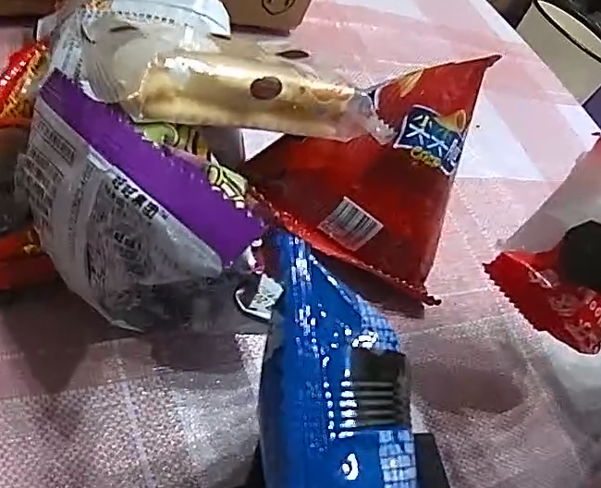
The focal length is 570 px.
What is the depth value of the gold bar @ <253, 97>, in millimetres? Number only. 142
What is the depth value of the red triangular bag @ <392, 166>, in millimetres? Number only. 172
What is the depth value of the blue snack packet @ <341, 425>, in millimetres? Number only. 80
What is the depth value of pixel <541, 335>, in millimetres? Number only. 230
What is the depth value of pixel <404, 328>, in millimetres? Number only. 206
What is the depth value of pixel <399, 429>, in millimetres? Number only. 87
